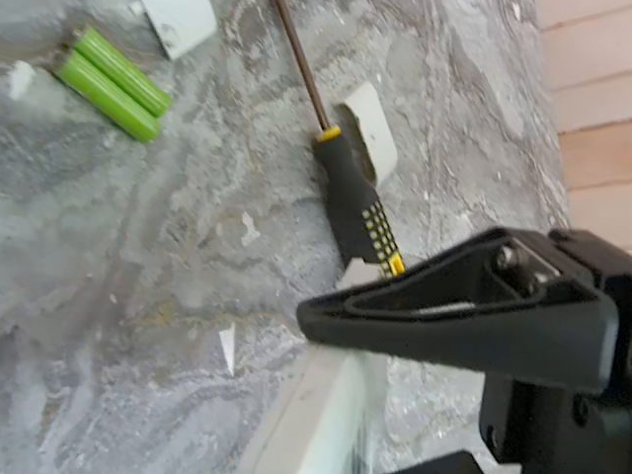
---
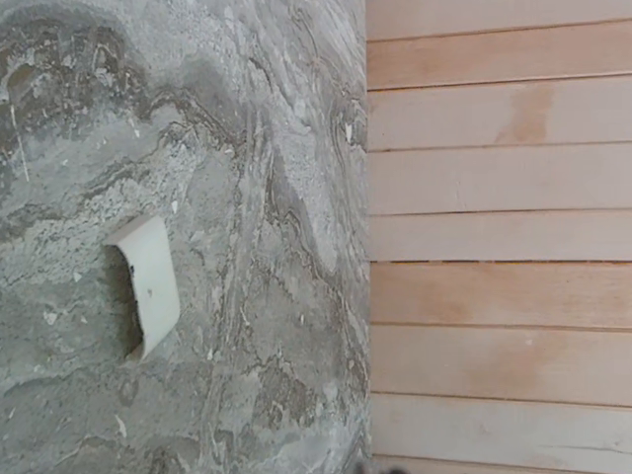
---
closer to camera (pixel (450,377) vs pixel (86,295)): pixel (86,295)
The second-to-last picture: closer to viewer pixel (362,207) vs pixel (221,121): pixel (221,121)
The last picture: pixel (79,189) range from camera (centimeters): 28
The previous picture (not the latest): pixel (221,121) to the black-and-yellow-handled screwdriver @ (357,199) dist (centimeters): 9
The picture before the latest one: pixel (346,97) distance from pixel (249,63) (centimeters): 8
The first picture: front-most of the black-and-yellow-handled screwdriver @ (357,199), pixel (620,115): black-and-yellow-handled screwdriver @ (357,199)
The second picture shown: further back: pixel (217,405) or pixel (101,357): pixel (217,405)
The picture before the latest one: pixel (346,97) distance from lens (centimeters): 38
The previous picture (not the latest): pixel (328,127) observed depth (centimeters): 35
